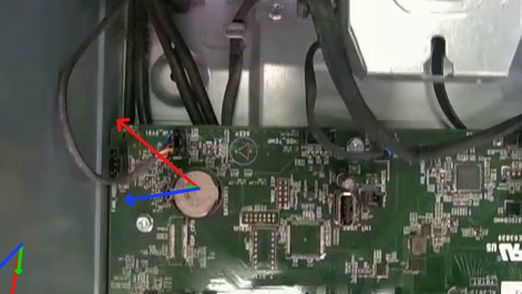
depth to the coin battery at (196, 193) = 8 inches
